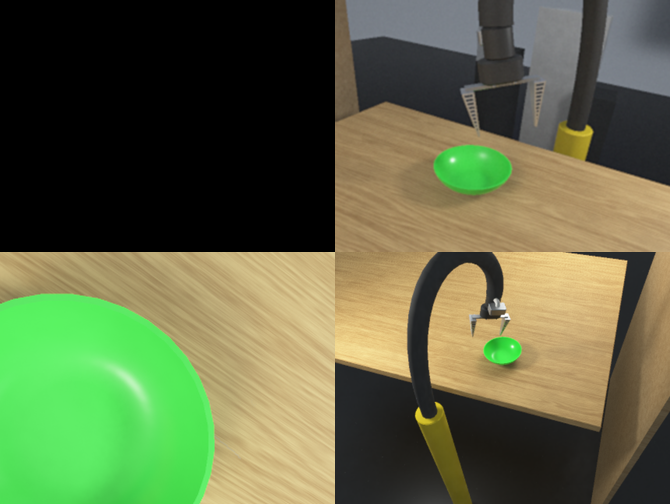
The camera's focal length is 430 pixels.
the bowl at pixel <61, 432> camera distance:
0.240 m
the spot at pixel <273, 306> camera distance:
0.251 m
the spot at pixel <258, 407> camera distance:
0.255 m
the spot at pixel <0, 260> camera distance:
0.234 m
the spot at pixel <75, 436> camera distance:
0.241 m
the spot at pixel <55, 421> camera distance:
0.239 m
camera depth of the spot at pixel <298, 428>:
0.258 m
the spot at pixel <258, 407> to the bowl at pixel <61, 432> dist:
0.114 m
